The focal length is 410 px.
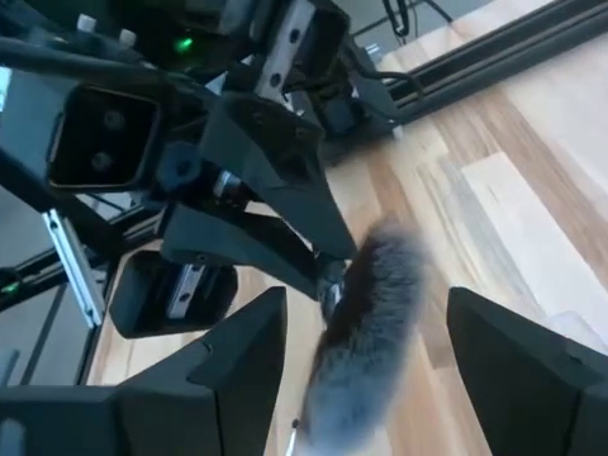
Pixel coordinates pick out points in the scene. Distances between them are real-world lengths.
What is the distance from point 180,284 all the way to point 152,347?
0.879 feet

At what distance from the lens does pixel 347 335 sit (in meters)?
0.11

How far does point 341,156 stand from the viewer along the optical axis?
49.2cm

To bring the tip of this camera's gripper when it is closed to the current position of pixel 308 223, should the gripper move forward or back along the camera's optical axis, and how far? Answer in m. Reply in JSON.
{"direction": "forward", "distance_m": 0.054}

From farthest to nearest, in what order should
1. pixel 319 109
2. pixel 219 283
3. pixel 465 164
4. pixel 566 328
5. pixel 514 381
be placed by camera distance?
1. pixel 319 109
2. pixel 465 164
3. pixel 566 328
4. pixel 219 283
5. pixel 514 381

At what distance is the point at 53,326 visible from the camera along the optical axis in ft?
1.88

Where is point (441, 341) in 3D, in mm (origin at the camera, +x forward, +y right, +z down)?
(301, 103, 85)

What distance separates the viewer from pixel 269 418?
0.09m

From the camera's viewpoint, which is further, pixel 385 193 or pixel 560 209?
pixel 385 193

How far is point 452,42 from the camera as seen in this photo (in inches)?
20.09

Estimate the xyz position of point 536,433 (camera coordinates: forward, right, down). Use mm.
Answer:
(66, 39, 35)

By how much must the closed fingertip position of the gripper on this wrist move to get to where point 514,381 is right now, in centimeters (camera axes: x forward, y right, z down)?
(-3.6, 2.1, 0.9)

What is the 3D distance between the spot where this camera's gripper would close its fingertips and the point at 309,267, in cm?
5.2

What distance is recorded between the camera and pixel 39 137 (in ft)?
0.53

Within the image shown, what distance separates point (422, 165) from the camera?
16.66 inches

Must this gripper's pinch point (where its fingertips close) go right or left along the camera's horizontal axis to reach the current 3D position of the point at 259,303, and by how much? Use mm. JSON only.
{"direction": "left", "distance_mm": 27}

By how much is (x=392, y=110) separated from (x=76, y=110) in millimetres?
358

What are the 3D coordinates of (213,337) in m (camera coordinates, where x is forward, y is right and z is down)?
(0.077, -0.017, 0.020)

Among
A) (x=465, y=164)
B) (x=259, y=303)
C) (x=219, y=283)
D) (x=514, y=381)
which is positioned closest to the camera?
(x=514, y=381)

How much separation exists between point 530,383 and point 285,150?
129mm

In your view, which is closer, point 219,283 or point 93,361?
point 219,283

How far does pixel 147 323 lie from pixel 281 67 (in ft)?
0.47

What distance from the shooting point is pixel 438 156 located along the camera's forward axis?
16.53 inches

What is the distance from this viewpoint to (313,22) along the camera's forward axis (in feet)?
0.62

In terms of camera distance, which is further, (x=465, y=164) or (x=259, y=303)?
(x=465, y=164)

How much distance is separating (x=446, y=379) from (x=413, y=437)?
1.78 inches

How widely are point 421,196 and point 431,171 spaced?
0.03 m
